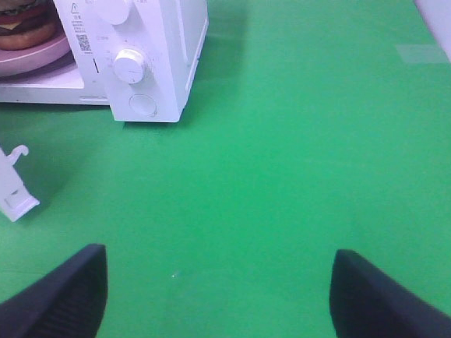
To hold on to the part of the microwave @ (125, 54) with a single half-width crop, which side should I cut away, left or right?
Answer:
right
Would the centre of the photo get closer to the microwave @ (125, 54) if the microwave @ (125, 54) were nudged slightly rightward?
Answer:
yes
